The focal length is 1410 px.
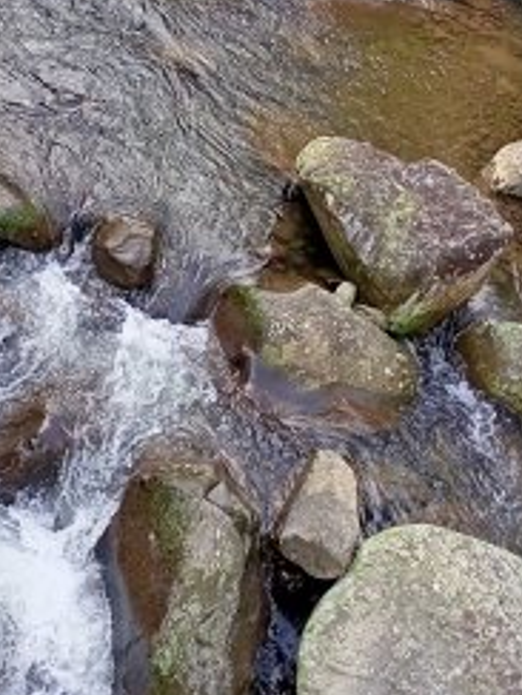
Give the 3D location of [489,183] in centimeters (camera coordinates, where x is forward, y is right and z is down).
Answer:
(655, 105, -76)

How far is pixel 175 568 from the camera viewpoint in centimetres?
441

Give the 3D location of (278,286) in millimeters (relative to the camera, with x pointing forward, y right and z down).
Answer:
(5664, 67, -248)

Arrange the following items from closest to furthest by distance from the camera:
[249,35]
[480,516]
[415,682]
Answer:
[415,682]
[480,516]
[249,35]

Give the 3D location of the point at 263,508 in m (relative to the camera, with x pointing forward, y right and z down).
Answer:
(4.90, 0.01, 0.55)

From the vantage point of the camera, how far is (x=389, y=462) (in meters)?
5.27

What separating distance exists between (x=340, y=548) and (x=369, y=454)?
59 centimetres

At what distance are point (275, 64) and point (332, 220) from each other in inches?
51.8

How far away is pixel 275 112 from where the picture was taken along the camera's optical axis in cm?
648

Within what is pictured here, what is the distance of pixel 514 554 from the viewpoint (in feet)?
16.5

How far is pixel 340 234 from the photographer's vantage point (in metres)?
5.74

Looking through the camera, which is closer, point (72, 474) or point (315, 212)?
point (72, 474)

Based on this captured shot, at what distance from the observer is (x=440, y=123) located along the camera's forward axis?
22.4 feet

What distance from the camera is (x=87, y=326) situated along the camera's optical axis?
5.20 metres

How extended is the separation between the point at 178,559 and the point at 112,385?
0.86 meters

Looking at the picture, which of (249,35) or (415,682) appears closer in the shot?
(415,682)

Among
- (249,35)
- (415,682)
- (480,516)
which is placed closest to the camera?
(415,682)

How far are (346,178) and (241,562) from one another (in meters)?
1.95

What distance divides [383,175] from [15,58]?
5.61 ft

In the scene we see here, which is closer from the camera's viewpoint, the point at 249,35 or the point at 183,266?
the point at 183,266

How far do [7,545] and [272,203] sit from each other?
2099 millimetres

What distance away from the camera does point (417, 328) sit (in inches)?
225

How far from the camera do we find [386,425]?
5381 millimetres
